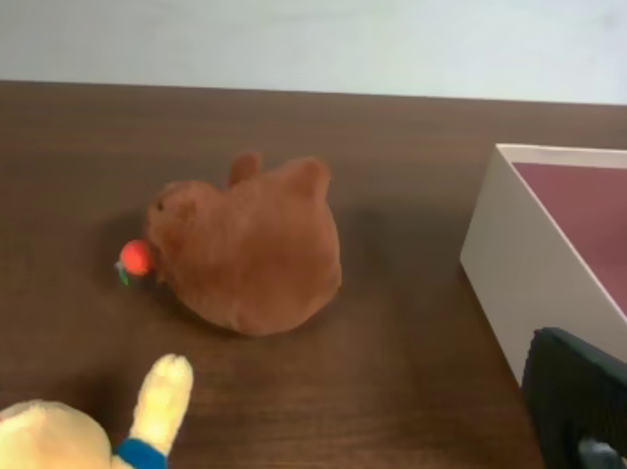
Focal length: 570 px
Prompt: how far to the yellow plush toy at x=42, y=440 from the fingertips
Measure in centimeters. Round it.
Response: About 14 centimeters.

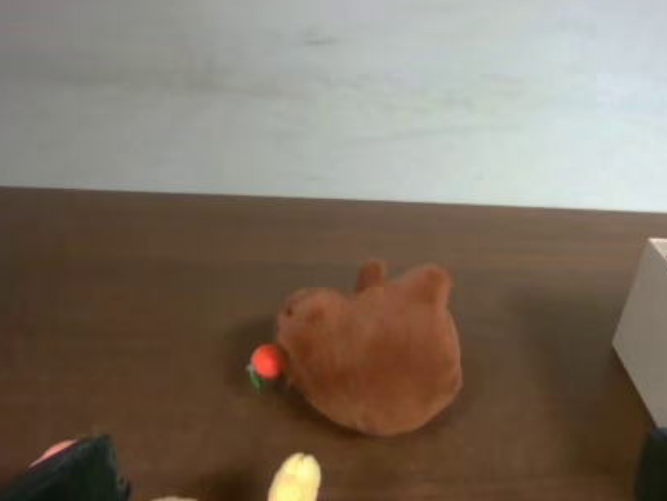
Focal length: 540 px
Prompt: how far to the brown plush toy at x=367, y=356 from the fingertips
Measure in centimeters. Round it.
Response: About 20 centimeters.

